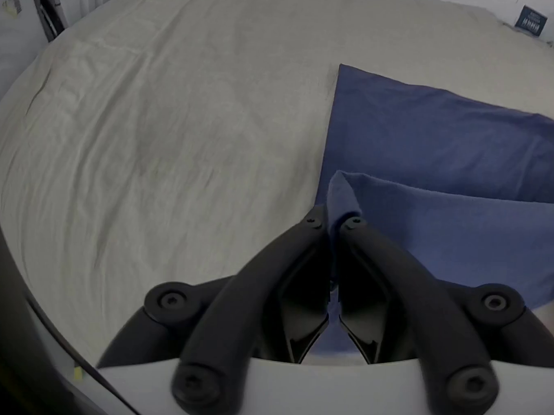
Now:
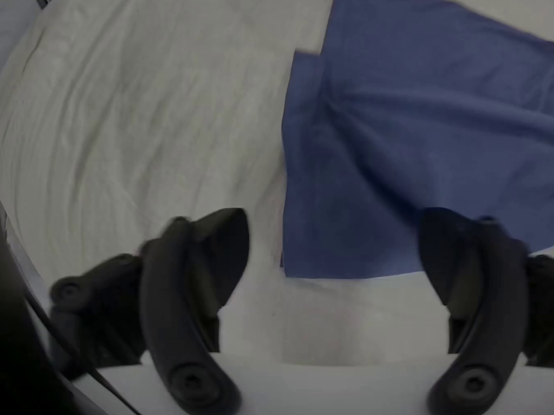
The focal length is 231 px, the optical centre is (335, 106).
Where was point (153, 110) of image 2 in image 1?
[172, 200]
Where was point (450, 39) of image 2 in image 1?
[438, 133]
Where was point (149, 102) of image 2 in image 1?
[168, 191]
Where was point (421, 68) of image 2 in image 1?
[410, 167]
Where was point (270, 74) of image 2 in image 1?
[280, 177]
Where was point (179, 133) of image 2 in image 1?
[200, 225]
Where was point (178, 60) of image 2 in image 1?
[193, 152]
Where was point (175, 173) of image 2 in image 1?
[199, 260]
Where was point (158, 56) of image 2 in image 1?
[173, 144]
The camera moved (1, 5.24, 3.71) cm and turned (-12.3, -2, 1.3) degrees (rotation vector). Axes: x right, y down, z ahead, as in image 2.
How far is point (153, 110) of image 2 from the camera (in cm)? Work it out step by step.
In image 1: (172, 200)
Lens distortion: too large to triangulate
Depth ≈ 16.7 cm
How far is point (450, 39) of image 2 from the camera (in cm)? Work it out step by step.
In image 1: (438, 133)
Lens distortion: too large to triangulate
Depth ≈ 25.1 cm
